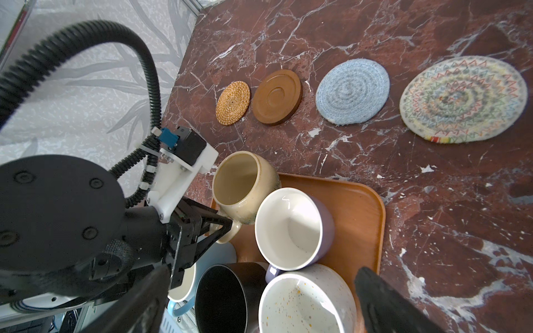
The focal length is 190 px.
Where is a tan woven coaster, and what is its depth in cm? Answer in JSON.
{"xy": [234, 101], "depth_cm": 45.0}
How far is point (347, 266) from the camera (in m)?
0.250
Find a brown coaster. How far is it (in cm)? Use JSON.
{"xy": [276, 101], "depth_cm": 37.7}
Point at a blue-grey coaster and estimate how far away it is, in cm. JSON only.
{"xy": [352, 93], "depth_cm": 29.7}
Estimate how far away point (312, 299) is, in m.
0.257
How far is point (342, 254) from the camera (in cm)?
25.7
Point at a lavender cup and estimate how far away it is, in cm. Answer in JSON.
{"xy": [295, 226], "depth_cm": 29.0}
